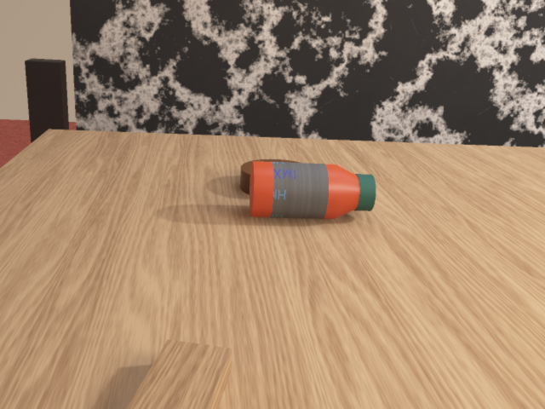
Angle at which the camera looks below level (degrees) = 19
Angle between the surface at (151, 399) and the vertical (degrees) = 90
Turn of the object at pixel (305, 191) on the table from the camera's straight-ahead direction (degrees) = 83
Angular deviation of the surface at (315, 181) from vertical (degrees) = 36
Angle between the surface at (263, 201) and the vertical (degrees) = 7
